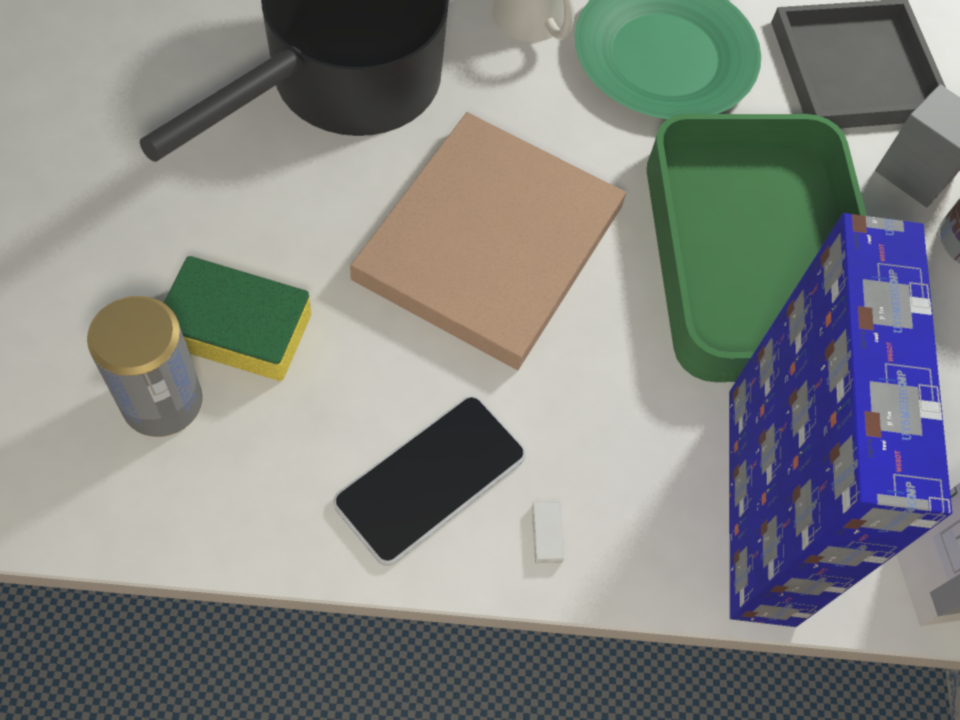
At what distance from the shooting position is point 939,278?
1.030 metres

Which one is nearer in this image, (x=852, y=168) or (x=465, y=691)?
(x=852, y=168)

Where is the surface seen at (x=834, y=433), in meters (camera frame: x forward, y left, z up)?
(0.683, -0.218, -0.045)

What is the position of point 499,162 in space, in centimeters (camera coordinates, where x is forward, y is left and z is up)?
(102.1, -1.8, 18.2)

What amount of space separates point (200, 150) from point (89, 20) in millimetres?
197

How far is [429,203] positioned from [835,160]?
1.278ft

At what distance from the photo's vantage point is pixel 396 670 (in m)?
1.461

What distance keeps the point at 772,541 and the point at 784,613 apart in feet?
0.290

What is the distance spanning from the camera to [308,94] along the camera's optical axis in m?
1.016

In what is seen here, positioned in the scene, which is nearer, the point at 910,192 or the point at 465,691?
the point at 910,192

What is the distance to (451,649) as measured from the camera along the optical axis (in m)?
1.479

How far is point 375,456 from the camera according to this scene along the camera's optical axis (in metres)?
0.909

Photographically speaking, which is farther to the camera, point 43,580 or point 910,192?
point 910,192

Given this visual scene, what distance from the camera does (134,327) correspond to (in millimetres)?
810

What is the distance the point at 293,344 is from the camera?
92.9 centimetres

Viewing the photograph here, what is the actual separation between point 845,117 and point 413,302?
1.562ft

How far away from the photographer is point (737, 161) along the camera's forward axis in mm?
1071
